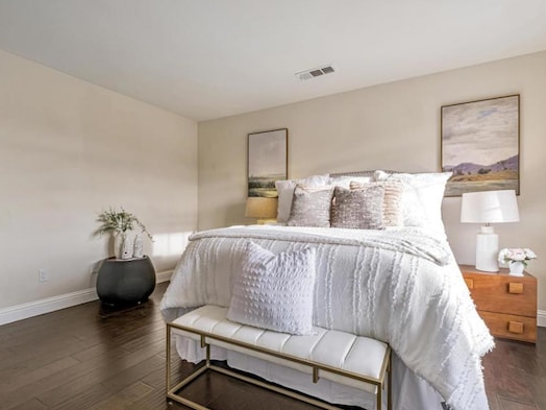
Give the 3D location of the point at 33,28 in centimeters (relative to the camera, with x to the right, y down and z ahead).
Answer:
(-189, -139, 227)

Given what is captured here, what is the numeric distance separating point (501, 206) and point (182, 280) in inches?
99.8

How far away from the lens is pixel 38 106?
9.28 feet

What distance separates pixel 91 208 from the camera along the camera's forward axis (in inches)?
129

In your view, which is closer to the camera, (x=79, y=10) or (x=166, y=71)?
(x=79, y=10)

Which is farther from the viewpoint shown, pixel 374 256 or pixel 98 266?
pixel 98 266

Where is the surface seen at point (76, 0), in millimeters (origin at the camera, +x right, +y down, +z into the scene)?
(-1342, -1392, 1974)

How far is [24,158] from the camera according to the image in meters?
2.73

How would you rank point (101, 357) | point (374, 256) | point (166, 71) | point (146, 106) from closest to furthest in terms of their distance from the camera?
point (374, 256) → point (101, 357) → point (166, 71) → point (146, 106)

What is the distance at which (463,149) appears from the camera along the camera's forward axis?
9.91 ft

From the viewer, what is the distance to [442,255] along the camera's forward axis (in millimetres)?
1418

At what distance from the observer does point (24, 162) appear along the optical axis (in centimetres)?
273

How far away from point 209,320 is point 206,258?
1.39 ft

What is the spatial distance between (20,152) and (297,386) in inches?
122

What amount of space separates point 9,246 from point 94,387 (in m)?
1.81

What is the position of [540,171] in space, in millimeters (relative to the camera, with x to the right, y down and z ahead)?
(2366, -295, 2758)

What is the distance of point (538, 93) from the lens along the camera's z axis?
9.12 feet

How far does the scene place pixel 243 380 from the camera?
5.73 ft

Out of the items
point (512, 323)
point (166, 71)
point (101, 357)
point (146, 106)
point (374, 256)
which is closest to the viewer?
point (374, 256)

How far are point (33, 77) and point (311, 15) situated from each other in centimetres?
267

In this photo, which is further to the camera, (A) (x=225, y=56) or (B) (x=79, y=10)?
(A) (x=225, y=56)

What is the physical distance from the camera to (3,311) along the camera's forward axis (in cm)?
255

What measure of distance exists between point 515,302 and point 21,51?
466 cm
